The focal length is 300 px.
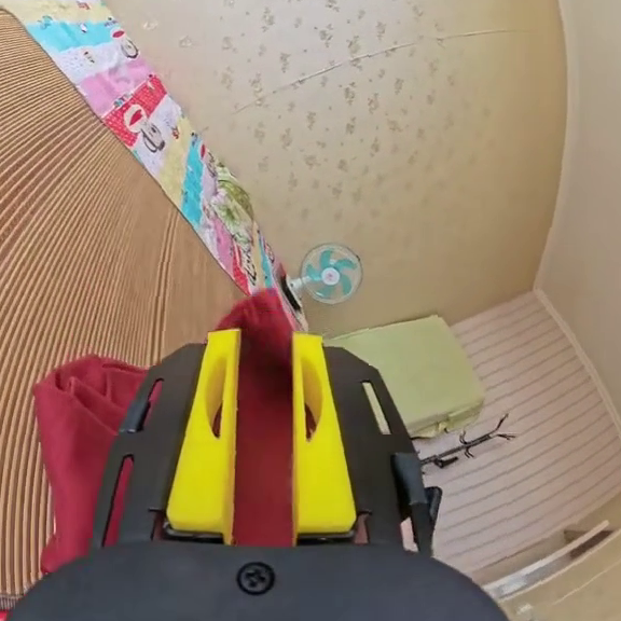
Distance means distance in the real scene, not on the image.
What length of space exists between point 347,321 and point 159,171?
2270 mm

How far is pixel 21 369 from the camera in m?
0.230

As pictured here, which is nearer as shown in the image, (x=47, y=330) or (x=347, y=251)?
(x=47, y=330)

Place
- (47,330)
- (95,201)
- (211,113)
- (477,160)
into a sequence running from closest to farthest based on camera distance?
(47,330)
(95,201)
(211,113)
(477,160)

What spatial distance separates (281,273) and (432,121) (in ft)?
4.709

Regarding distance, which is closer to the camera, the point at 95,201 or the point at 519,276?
the point at 95,201

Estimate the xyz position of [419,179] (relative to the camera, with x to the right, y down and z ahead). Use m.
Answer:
(0.760, -0.897, 1.948)

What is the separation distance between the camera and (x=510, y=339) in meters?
3.005

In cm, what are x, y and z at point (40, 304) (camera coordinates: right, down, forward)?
(-34.1, -1.7, 29.1)

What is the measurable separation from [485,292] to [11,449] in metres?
3.572

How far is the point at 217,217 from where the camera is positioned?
52.04 inches

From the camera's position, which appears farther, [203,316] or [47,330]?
[203,316]

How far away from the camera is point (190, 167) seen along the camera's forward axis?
1.139m

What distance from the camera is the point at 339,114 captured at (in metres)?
1.553

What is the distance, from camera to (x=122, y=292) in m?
0.473

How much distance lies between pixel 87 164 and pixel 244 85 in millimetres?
1202

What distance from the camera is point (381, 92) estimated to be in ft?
4.905

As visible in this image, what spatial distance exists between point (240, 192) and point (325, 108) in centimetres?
67.8

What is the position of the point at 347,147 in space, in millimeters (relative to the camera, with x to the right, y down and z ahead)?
(242, -977, 1704)

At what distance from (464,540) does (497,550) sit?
1.148 ft

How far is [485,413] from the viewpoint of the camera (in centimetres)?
265.2

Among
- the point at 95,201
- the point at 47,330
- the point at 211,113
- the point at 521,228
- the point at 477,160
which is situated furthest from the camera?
the point at 521,228

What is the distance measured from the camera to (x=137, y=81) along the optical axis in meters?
0.910
